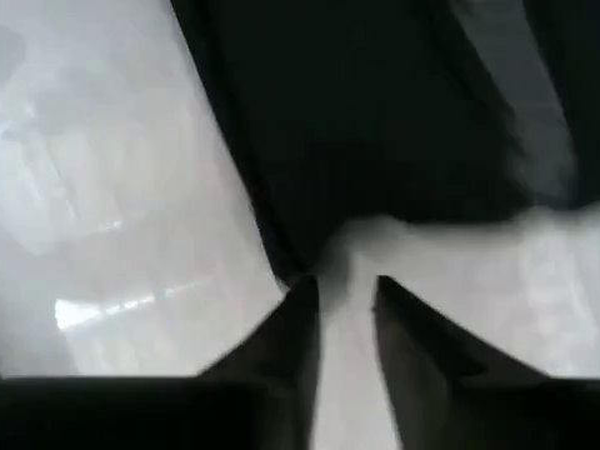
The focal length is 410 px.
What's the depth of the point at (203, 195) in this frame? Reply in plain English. It's 18.7 cm away.
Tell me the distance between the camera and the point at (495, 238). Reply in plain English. About 16.7 cm from the camera.
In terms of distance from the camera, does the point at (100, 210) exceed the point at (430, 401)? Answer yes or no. Yes.
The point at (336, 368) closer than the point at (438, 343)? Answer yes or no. No.
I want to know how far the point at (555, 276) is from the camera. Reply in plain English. Depth: 16.5 cm.
